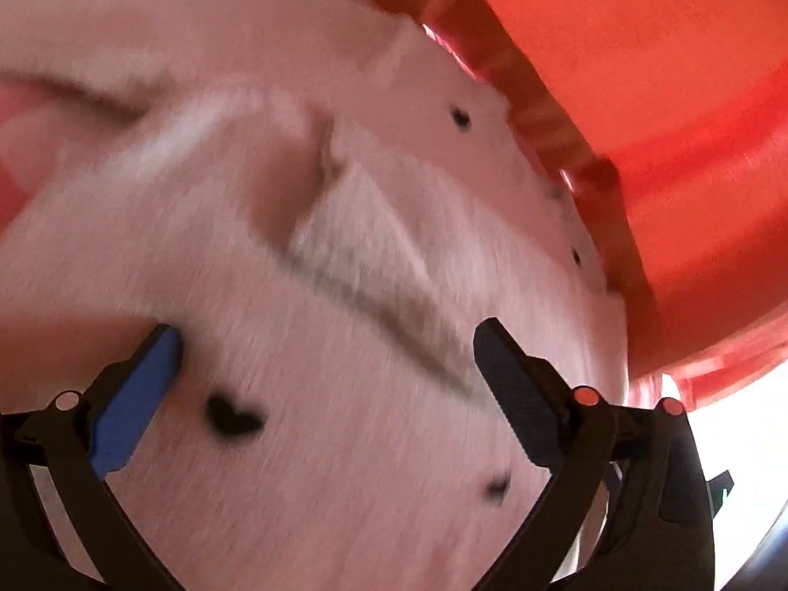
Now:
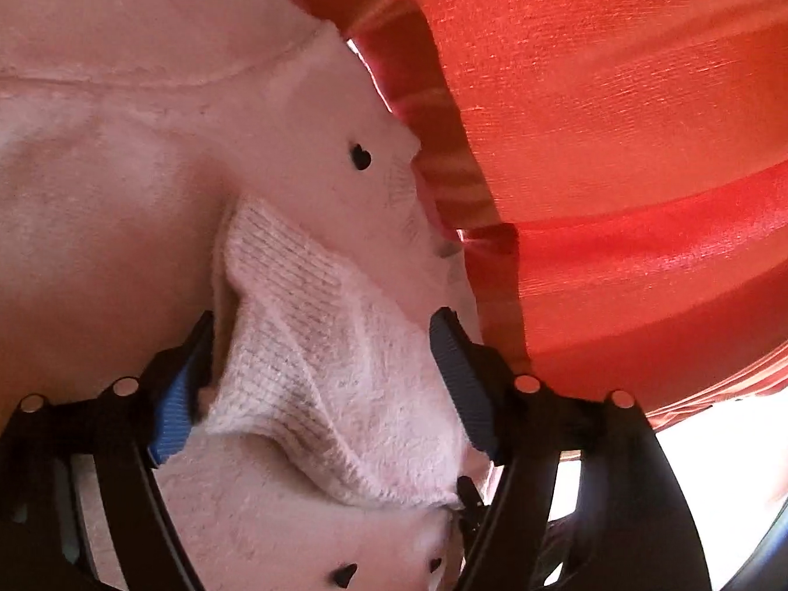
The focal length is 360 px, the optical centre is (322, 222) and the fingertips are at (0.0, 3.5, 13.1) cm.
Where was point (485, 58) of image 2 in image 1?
[535, 10]
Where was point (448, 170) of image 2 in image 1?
[538, 120]
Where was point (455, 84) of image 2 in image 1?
[520, 40]
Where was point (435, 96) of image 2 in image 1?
[508, 57]
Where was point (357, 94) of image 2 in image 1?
[444, 69]
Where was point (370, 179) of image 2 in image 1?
[474, 137]
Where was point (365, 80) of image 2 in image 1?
[448, 57]
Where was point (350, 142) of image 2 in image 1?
[450, 109]
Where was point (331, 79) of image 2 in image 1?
[421, 61]
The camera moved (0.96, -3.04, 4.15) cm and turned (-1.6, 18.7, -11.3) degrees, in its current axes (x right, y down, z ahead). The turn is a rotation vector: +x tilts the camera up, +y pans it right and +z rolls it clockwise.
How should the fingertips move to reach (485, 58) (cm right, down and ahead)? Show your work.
Match in image 1: (535, 10)
Lens distortion: too large to triangulate
Estimated depth ≈ 23.7 cm
Right of the camera ≈ 12.6 cm
Down from the camera ≈ -12.7 cm
From the fingertips = (right, down, depth) − fingertips = (12.6, -12.7, 23.7) − (0.0, 3.5, 13.1) = (12.6, -16.2, 10.6) cm
Between the fingers? no
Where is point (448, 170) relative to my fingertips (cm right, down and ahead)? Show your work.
Match in image 1: (538, 120)
Lens distortion: too large to triangulate
Estimated depth ≈ 30.7 cm
Right of the camera ≈ 11.3 cm
Down from the camera ≈ -4.7 cm
From the fingertips = (right, down, depth) − fingertips = (11.3, -4.7, 30.7) − (0.0, 3.5, 13.1) = (11.3, -8.2, 17.6) cm
Between the fingers? no
